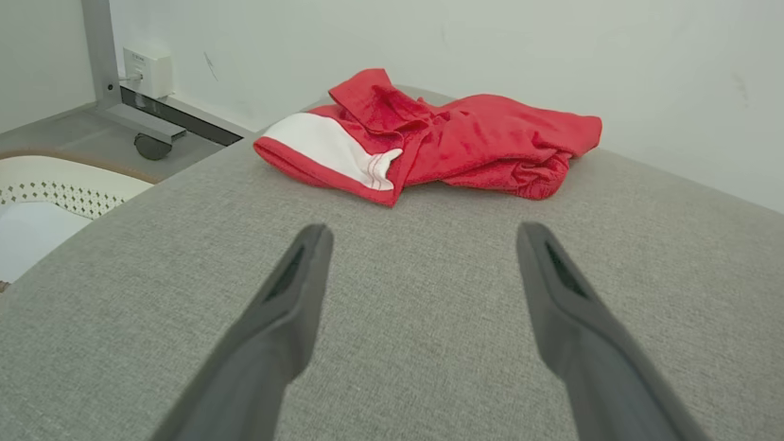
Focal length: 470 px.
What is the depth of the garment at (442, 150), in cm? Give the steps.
Real size ≈ 21.7 cm
Edge pixels: (288, 116), (564, 177)
Size in the image = sqrt((564 - 288)^2 + (177 - 116)^2) = 283 px
Depth = focal length * real size / size in the image = 470 * 21.7 / 283 = 36.0 cm
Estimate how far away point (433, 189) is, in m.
0.350
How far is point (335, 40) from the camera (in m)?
0.829
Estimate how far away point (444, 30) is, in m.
0.749
